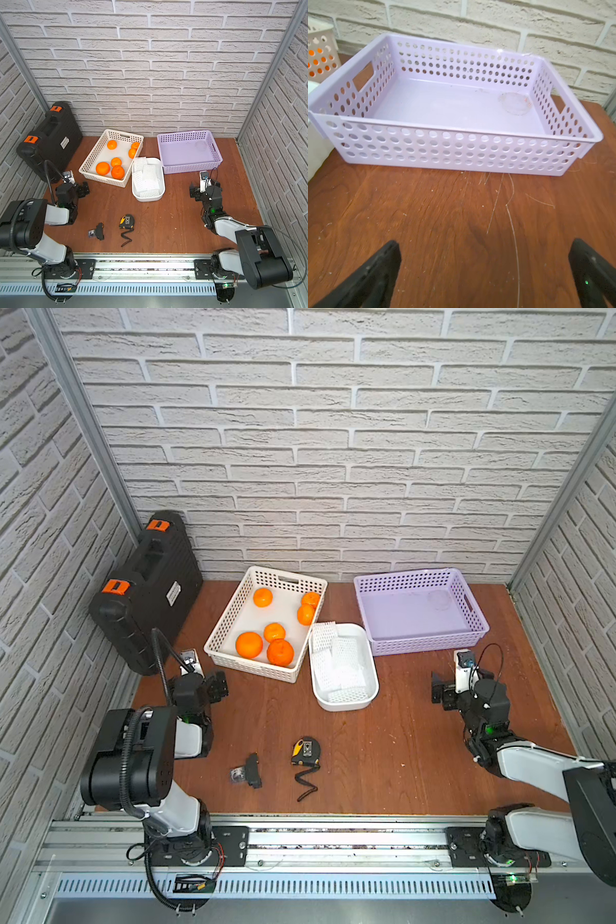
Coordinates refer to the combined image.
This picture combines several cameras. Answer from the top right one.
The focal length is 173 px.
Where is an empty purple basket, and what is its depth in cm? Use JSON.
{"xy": [455, 154], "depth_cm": 20.0}
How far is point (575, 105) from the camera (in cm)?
25.1
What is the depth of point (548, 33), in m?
0.374
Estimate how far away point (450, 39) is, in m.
0.396
